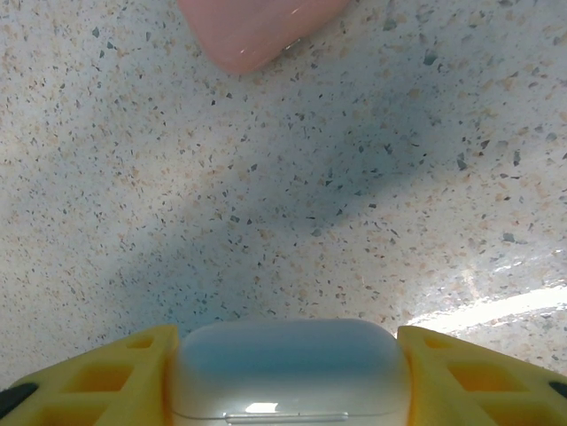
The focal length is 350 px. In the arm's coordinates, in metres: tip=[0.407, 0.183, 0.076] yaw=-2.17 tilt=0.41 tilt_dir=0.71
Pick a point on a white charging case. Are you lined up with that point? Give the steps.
White charging case: at (310, 372)
Where the gripper would land: (289, 345)
Gap right in the image ≈ 0.011 m
Gap up in the image ≈ 0.010 m, ignoring height (the point only appears below the landing spot because of the viewpoint)
Image right, in the arm's axes = (cos(yaw), sin(yaw)) = (cos(-2.17), sin(-2.17)) = (-0.564, -0.826)
Image up, in the arm's axes = (-sin(yaw), cos(yaw)) = (0.826, -0.564)
Move = gap right × image right + gap up × image up = 0.011 × (-0.564, -0.826) + 0.010 × (0.826, -0.564) = (0.002, -0.015) m
Goal = tip + move = (0.407, 0.183) + (0.002, -0.015) = (0.409, 0.168) m
Distance to move = √(0.002² + (-0.015)²) = 0.015 m
Lined up (within 0.02 m)? 0.015 < 0.02, so yes
